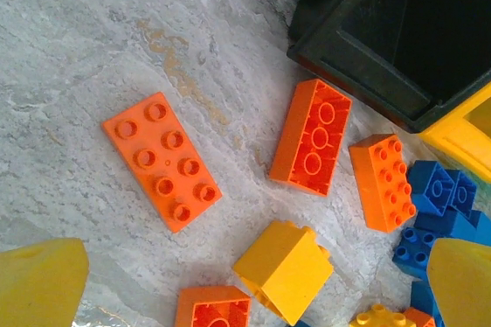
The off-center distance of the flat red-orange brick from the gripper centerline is 45 millimeters left.
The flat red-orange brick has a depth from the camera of 166 millimeters.
